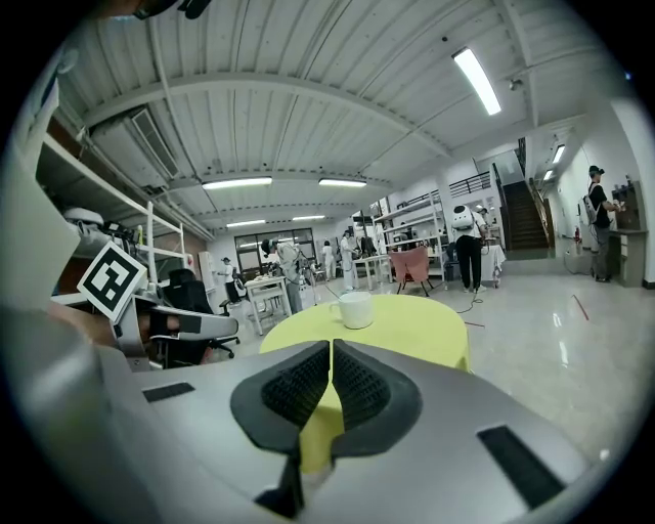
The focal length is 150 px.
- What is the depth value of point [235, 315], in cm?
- 346.5 centimetres
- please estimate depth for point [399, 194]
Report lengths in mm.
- 6303 millimetres
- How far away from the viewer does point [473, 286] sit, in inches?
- 81.2 inches
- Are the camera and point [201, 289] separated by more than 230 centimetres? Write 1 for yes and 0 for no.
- 0
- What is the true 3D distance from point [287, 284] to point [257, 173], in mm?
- 2435 millimetres
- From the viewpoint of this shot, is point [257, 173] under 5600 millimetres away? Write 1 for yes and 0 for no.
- 1
